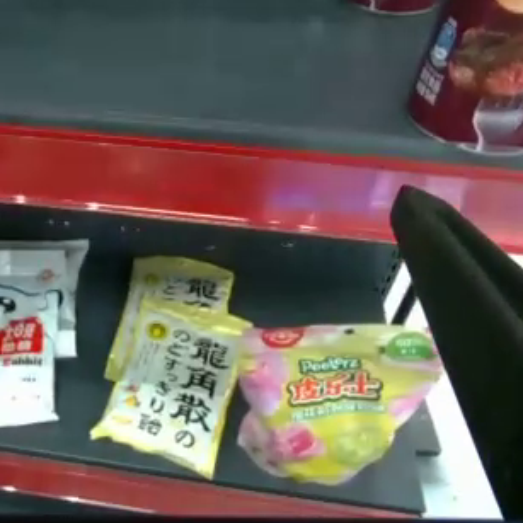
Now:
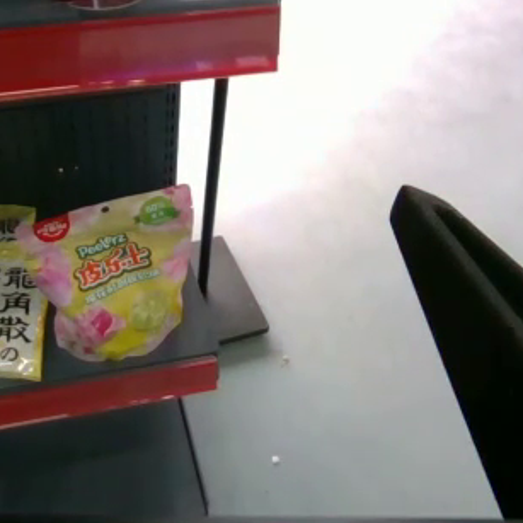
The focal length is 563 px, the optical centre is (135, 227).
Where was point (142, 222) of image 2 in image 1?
[386, 354]
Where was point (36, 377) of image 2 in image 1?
[208, 473]
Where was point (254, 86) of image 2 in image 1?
hidden
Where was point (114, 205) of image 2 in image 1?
[361, 329]
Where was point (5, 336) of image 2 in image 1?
[184, 417]
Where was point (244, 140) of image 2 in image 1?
hidden
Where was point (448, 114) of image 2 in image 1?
out of view
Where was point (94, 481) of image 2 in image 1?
out of view
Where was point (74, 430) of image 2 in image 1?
hidden
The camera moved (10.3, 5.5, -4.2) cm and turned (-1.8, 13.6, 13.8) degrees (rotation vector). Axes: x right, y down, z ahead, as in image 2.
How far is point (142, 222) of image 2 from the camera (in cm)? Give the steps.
Match in image 1: (386, 354)
Lens distortion: small
Without the rotation = (386, 354) rotated by (1.8, -13.6, -13.8) degrees = (257, 284)
Parallax in x = 257 - 142 = 115 px
Pixels from centre = 257 - 135 = 122 px
Depth = (focal length × move right - pixels from centre × move ahead) / parallax = (563 × 10.3 - 122 × (-4.2)) / 115 = (5798.9 - (-512.4)) / 115 = 6311.3 / 115 = 54.9 cm
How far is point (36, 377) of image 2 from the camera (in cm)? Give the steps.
Match in image 1: (208, 473)
Lens distortion: small
Without the rotation = (208, 473) rotated by (1.8, -13.6, -13.8) degrees = (128, 441)
Parallax in x = 128 - 36 = 92 px
Pixels from centre = 128 - 135 = -7 px
Depth = (focal length × move right - pixels from centre × move ahead) / parallax = (563 × 10.3 - (-7) × (-4.2)) / 92 = (5798.9 - 29.4) / 92 = 5769.5 / 92 = 62.7 cm
